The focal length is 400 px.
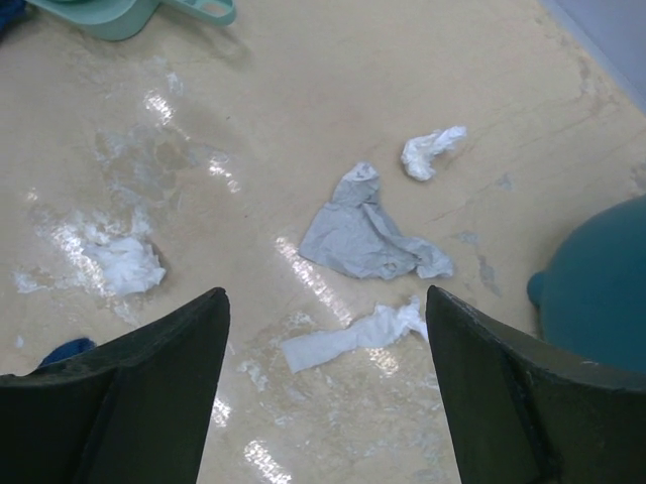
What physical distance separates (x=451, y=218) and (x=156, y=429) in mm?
336

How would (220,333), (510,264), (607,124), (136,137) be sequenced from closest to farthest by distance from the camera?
(220,333) < (136,137) < (510,264) < (607,124)

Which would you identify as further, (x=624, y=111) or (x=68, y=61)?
(x=624, y=111)

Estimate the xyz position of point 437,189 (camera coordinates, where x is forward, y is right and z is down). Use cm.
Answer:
(38.0, 10.2, -5.7)

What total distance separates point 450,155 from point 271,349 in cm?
24.9

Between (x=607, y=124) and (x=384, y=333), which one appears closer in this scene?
(x=384, y=333)

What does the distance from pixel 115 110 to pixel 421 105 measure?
0.284 metres

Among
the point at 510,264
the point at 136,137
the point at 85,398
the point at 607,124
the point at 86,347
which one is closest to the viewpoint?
the point at 85,398

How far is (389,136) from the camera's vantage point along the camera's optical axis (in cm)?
38.0

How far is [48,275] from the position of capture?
325 millimetres

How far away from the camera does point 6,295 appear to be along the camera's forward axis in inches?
12.57

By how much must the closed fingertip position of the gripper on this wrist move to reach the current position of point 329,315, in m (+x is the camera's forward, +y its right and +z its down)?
(0.202, 0.000, 0.041)

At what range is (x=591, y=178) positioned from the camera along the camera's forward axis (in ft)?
1.327

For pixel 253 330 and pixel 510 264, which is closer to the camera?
pixel 253 330

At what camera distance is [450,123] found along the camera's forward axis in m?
0.391

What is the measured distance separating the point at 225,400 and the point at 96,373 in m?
0.287

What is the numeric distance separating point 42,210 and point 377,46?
339 mm

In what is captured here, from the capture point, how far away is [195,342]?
0.364 ft

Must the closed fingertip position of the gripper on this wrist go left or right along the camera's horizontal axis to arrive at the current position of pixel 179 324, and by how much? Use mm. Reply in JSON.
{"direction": "left", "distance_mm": 39}

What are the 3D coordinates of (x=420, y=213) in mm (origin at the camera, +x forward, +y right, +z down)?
(375, 84, -33)

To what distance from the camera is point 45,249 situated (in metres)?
0.327

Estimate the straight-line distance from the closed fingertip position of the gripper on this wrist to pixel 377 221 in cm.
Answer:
20.7

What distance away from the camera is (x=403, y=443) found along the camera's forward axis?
0.346m

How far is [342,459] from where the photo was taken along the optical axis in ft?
1.109

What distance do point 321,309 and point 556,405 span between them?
0.956ft

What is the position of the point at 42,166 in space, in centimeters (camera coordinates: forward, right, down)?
(33.5, -24.6, -7.0)

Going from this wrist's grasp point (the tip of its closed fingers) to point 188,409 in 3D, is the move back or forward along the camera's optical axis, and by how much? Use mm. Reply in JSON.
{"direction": "back", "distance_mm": 44}
